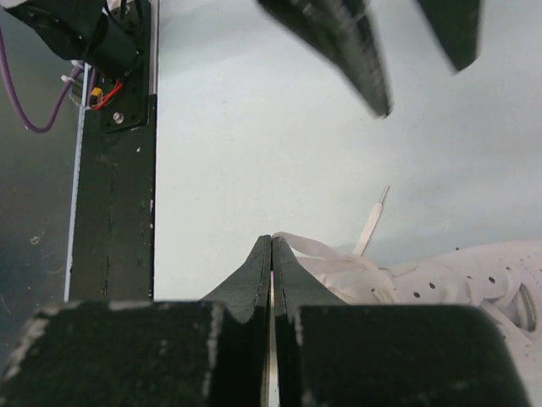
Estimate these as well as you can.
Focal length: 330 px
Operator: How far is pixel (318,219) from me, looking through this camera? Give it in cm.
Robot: around 32.6 cm
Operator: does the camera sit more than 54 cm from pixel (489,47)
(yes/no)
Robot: no
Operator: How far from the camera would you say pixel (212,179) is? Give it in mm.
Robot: around 376 mm
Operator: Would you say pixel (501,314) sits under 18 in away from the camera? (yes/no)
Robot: yes
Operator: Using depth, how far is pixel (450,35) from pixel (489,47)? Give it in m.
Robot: around 0.223 m
